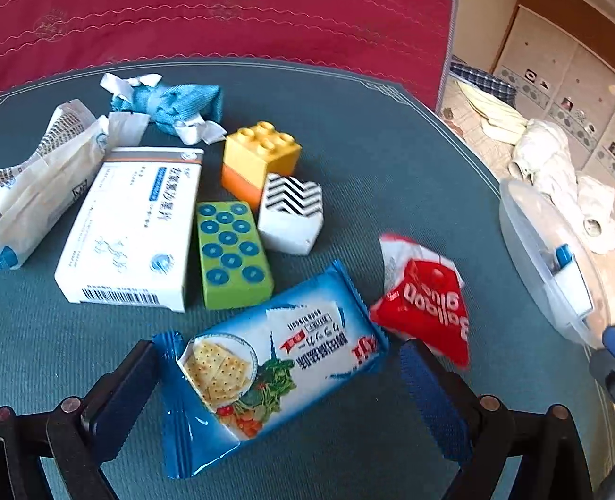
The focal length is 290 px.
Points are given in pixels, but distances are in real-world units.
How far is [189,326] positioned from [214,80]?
29.0 centimetres

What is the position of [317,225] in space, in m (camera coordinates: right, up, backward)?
(0.005, 0.012, -0.145)

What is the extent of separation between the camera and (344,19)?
461 millimetres

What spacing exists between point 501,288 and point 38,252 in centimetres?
32.9

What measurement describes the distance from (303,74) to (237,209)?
0.318 metres

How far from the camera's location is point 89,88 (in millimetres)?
227

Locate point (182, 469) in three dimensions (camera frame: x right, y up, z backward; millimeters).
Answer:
(-42, -78, -74)

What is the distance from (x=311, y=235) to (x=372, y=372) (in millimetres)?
76

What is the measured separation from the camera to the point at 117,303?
11.1 cm

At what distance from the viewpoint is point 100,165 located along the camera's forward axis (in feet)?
0.450

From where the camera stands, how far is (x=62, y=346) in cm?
9.2

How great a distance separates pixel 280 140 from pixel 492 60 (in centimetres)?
373.4

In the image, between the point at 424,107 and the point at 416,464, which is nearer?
the point at 416,464

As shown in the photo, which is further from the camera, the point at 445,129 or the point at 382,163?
the point at 445,129

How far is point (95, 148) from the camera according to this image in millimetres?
129

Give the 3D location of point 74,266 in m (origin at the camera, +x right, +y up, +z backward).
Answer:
(-0.102, -0.007, -0.098)

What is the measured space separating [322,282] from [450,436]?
8.2 centimetres

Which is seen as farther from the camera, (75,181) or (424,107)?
(424,107)

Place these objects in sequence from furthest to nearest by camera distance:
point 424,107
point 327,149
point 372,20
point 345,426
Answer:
point 372,20, point 424,107, point 327,149, point 345,426

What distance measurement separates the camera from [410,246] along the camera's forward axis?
157 mm

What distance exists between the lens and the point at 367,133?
293 millimetres

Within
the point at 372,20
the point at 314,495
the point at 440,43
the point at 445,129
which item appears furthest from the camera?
the point at 440,43

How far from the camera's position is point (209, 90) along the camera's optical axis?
17.0 centimetres
